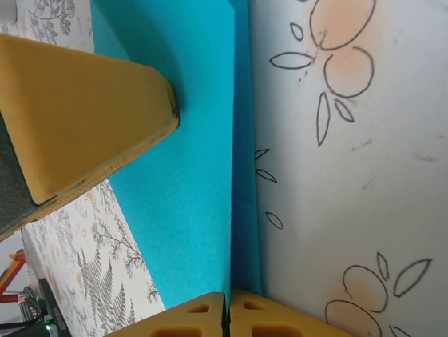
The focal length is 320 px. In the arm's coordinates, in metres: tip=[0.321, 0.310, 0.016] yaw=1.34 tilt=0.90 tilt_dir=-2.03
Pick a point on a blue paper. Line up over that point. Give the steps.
Blue paper: at (173, 194)
Where the gripper would land: (240, 299)
Offset right in the image ≈ -0.030 m
Offset up in the image ≈ 0.028 m
Image right, in the arm's axes = (cos(yaw), sin(yaw)) = (cos(1.34), sin(1.34)) = (0.229, 0.973)
Image up, in the arm's axes = (-sin(yaw), cos(yaw)) = (-0.973, 0.229)
Move = offset right × image right + offset up × image up = -0.030 × (0.229, 0.973) + 0.028 × (-0.973, 0.229) = (-0.034, -0.023) m
Target = tip + move = (0.321, 0.310) + (-0.034, -0.023) = (0.287, 0.287) m
Distance to move = √((-0.034)² + (-0.023)²) = 0.041 m
Already lined up (within 0.02 m)? 0.041 ≥ 0.02, so no
